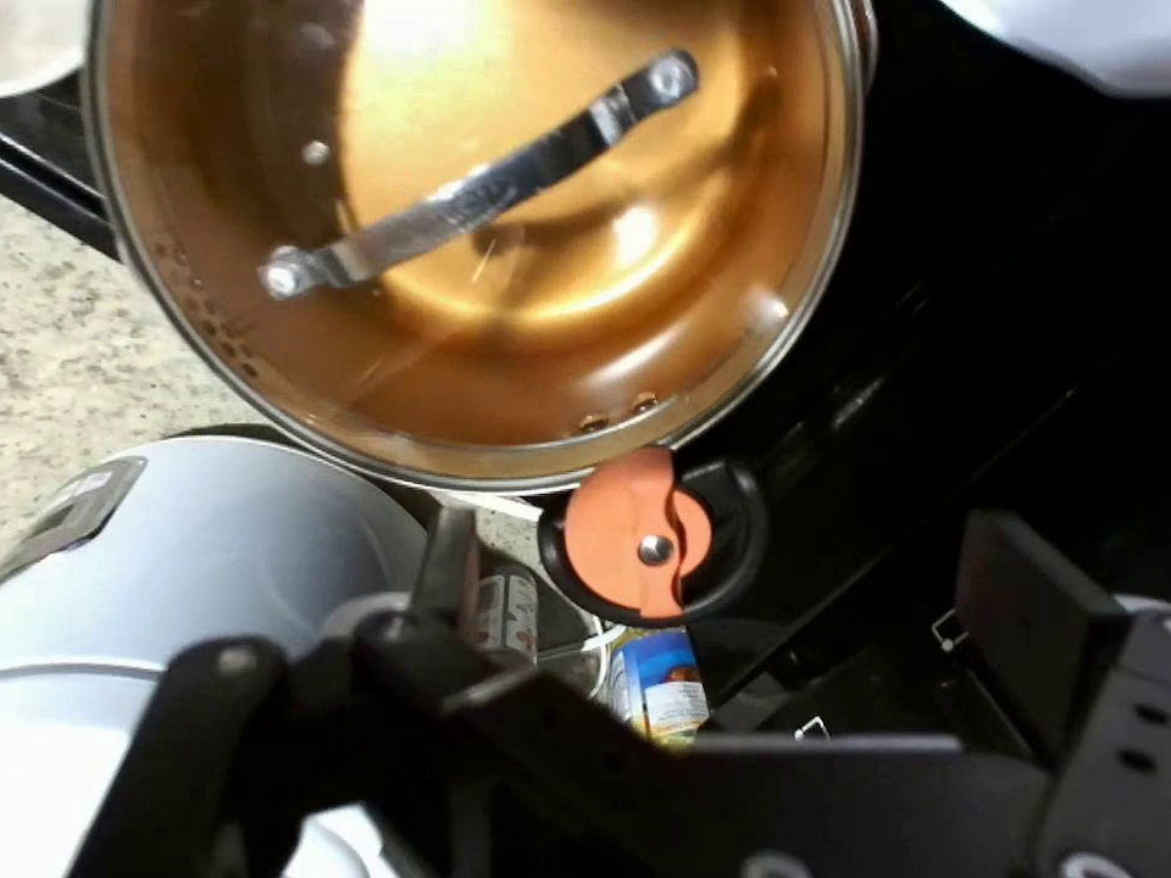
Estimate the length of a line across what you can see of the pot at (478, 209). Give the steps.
Actual size ≈ 22.0 cm
Opposite edges: (122, 246), (839, 246)
Apparent size = 839 - 122 = 717 px
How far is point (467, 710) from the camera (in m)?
0.092
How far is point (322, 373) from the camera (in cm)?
33.9
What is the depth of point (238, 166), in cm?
33.2
